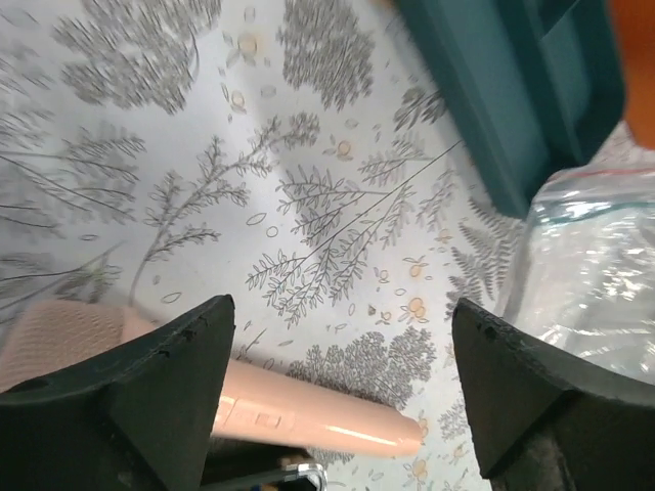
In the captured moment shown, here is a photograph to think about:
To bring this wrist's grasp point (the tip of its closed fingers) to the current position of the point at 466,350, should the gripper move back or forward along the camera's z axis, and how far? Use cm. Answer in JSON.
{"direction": "back", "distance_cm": 2.2}

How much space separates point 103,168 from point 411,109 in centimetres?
17.3

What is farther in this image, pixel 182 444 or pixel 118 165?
pixel 118 165

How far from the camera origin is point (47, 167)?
178mm

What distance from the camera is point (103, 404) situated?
72 mm

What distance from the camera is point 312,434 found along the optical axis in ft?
0.74

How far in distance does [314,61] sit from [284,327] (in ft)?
0.47

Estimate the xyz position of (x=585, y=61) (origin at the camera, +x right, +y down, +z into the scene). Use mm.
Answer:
(209, -149, 346)

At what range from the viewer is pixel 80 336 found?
15.8 cm

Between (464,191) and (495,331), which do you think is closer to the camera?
(495,331)

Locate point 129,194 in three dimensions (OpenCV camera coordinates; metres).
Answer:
(-0.086, -0.022, 0.195)

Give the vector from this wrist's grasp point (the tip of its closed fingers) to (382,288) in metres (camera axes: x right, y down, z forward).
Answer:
(0.031, 0.007, 0.129)

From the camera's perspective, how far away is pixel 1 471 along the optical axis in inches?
2.19

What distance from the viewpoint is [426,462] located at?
33.1cm

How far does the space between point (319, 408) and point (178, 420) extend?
13.4cm

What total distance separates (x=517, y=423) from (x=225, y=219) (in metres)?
0.17

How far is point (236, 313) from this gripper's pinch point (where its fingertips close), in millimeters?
97

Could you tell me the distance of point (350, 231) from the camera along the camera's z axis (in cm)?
25.6

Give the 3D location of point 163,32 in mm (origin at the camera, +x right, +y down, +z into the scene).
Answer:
(-70, -91, 191)

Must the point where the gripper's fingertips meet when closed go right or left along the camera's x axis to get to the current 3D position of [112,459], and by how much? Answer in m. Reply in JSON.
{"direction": "left", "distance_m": 0.040}

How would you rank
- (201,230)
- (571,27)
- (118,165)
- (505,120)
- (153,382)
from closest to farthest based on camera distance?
(153,382) < (118,165) < (201,230) < (505,120) < (571,27)

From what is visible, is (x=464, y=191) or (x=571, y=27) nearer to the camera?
(x=464, y=191)

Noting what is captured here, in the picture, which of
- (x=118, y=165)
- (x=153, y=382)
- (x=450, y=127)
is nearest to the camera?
(x=153, y=382)

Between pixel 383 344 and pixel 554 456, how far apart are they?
0.709 feet

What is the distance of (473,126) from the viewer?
269mm

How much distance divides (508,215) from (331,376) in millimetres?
172

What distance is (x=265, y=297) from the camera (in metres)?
0.24
